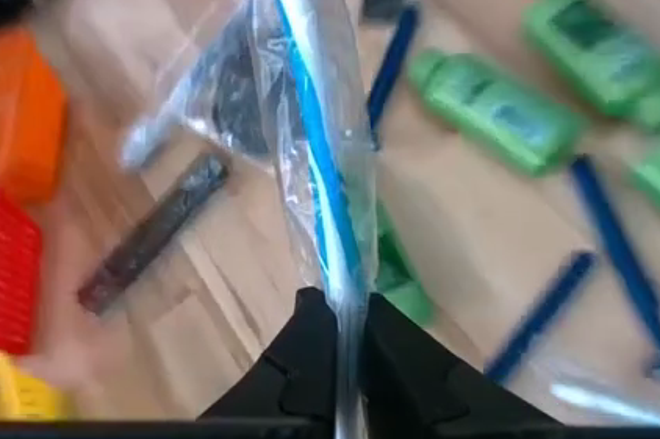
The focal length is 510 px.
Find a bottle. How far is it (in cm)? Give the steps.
Location: (520, 124)
Edge pixels: (412, 63), (569, 154)
Span in the image = sqrt((569 - 412)^2 + (154 - 63)^2) = 181 px
Physical span ≈ 10.2 cm
Distance = focal length * physical span / span in the image = 510 * 10.2 / 181 = 28.7 cm
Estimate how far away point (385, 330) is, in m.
0.09
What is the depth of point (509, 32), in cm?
31.3
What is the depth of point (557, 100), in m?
0.29
